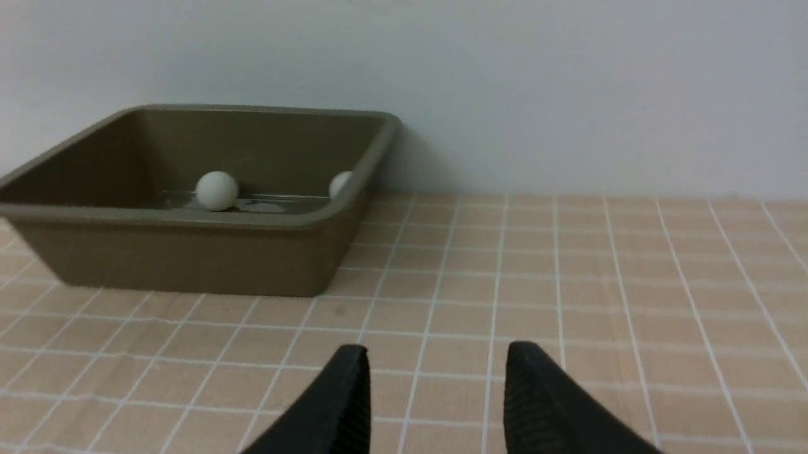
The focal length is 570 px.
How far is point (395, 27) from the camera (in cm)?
53.9
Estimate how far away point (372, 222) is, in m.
0.57
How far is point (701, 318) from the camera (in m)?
0.42
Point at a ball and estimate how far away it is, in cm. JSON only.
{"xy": [217, 186], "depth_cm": 58.1}
